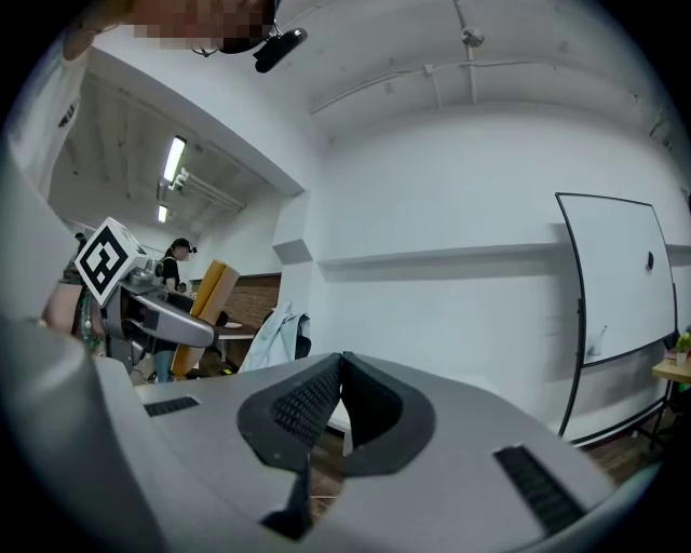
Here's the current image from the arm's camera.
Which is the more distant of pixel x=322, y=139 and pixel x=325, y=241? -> pixel x=322, y=139
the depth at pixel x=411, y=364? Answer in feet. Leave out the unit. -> 3.0
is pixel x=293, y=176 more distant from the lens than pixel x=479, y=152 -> yes
